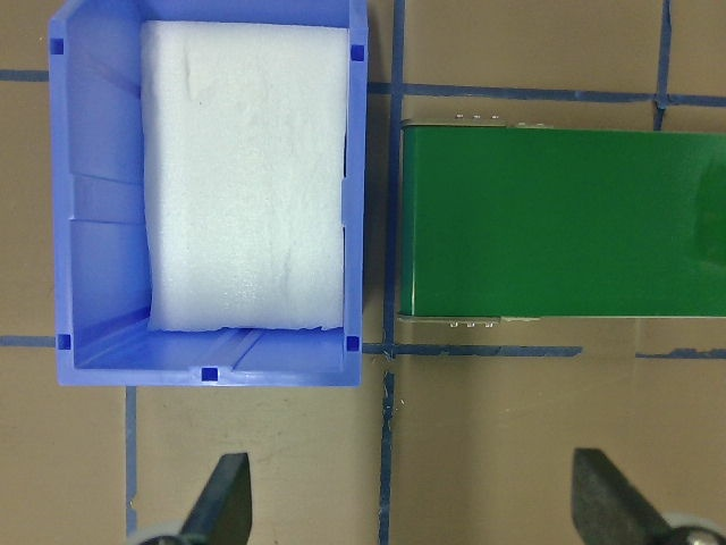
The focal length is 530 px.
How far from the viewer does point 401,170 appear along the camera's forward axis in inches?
19.04

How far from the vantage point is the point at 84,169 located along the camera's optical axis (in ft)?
1.18

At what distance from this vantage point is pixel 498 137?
41.1 cm

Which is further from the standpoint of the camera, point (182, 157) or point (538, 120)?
point (538, 120)

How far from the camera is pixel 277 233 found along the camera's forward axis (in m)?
0.45

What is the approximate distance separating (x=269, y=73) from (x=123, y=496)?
41.5cm

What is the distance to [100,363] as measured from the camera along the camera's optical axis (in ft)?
1.19

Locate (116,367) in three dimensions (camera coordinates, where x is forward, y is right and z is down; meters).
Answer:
(0.360, -0.171, 0.063)

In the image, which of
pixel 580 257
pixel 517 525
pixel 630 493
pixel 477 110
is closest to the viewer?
pixel 630 493

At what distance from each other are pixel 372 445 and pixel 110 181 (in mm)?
326

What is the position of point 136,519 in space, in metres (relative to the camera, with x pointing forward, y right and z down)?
(0.504, -0.220, 0.235)

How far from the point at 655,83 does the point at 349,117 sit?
0.32m

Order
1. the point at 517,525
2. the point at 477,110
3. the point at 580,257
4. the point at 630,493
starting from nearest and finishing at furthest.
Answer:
1. the point at 630,493
2. the point at 580,257
3. the point at 477,110
4. the point at 517,525

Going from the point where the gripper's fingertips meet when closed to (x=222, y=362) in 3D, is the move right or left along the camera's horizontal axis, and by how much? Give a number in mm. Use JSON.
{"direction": "left", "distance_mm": 111}

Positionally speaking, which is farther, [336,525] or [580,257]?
[336,525]

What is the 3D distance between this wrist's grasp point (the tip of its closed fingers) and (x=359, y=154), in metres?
0.23

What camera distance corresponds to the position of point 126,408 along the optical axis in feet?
1.62

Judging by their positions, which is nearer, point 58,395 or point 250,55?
point 250,55

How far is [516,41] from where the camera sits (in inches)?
18.80

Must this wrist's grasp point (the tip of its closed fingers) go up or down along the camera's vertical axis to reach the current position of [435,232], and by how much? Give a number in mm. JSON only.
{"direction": "up", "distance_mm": 91}

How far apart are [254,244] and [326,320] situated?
90 millimetres

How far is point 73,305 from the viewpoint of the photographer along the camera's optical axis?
0.35m

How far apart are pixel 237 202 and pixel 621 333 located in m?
0.38

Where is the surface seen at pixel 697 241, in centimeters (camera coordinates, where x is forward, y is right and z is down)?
(42.8, 27.0, -2.7)

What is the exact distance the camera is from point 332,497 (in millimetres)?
509

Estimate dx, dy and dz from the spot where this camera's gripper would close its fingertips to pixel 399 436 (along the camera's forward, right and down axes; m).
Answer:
(0.345, 0.020, 0.098)

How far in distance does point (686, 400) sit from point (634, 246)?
0.20 meters
